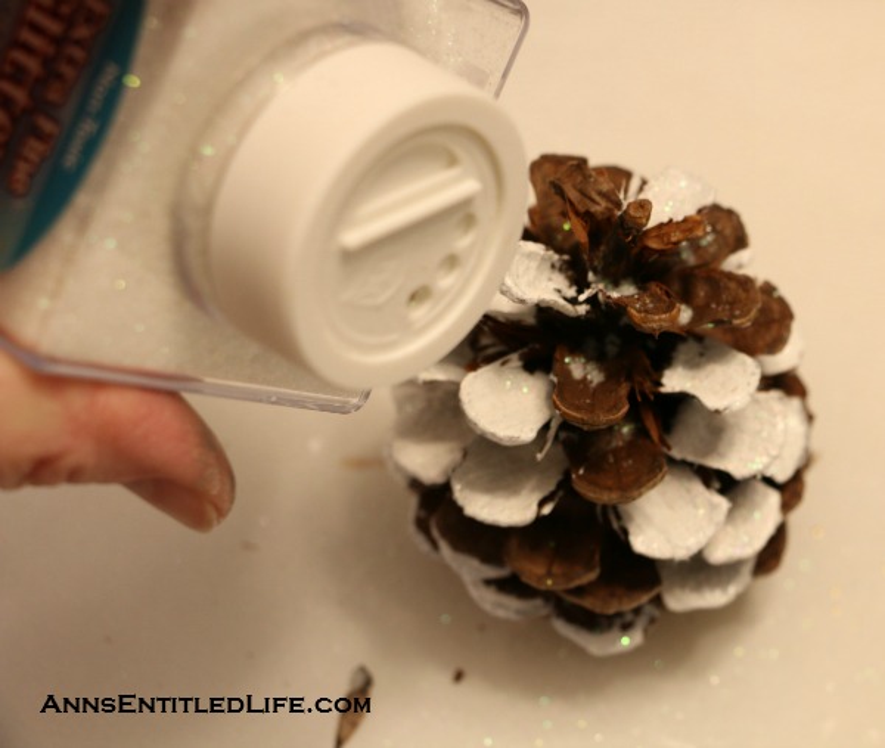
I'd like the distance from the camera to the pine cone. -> 9.5 inches
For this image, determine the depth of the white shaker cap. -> 7.5 inches
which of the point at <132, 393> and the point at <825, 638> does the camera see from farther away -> The point at <825, 638>
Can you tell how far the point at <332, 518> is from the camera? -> 11.8 inches
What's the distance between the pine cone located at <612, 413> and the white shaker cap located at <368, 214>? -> 2.6 inches
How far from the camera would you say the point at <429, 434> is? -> 10.5 inches
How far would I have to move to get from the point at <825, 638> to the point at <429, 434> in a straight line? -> 3.2 inches
